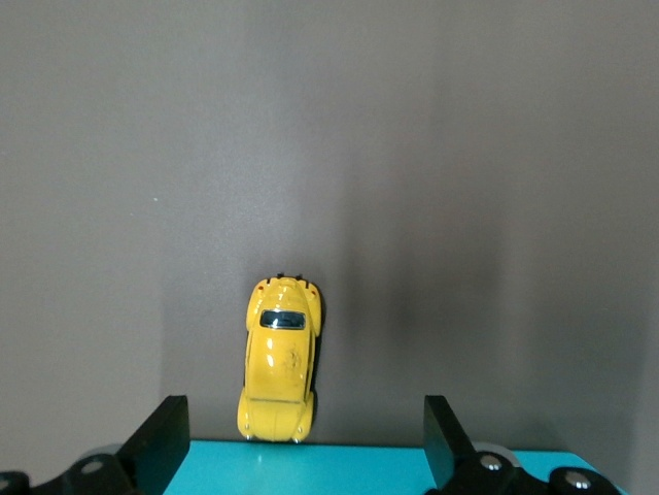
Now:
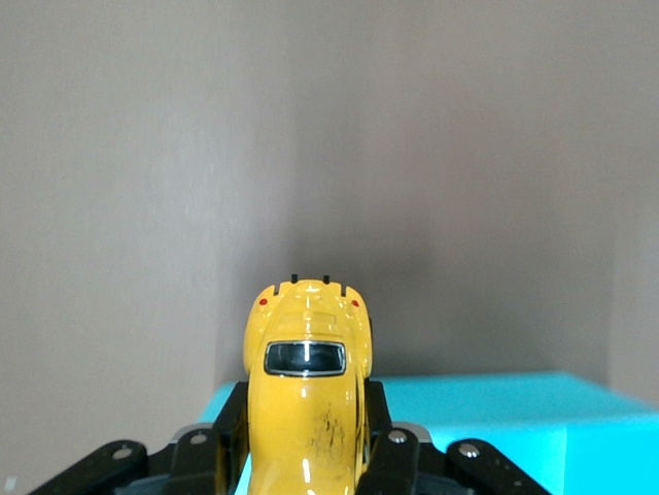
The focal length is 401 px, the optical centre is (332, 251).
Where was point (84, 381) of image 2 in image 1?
[16, 425]
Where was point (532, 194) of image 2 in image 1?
[542, 235]
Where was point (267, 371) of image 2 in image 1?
moved
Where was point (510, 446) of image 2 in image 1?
out of view
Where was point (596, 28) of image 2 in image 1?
[643, 26]
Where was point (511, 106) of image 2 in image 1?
[520, 127]
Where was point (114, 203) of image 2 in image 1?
[48, 236]
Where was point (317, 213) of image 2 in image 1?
[275, 253]
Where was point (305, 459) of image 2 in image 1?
moved
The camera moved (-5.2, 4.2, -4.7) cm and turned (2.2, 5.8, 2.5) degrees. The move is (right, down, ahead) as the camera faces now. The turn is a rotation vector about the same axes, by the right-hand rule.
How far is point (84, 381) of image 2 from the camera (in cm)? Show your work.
Same point in image 1: (16, 425)
Lens distortion: small
Corrected for the turn = (16, 425) rotated by (-2.2, -5.8, -2.5) degrees = (-54, 477)
Shift in x = -54 - 84 = -138 px
Pixels from centre = -54 - 332 = -386 px
Depth = (focal length * move right - pixels from centre * move ahead) / shift = (401 * (-5.2) - (-386) * (-4.7)) / (-138) = (-2085.2 - 1814.2) / (-138) = -3899.4 / (-138) = 28.3 cm
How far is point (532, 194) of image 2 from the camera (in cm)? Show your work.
Same point in image 1: (542, 235)
Lens distortion: small
Corrected for the turn = (542, 235) rotated by (-2.2, -5.8, -2.5) degrees = (492, 243)
Shift in y = 243 - 194 = 49 px
Pixels from centre = 243 - 251 = -8 px
Depth = (focal length * move down - pixels from centre * move ahead) / shift = (401 * 4.2 - (-8) * (-4.7)) / 49 = (1684.2 - 37.6) / 49 = 1646.6 / 49 = 33.6 cm
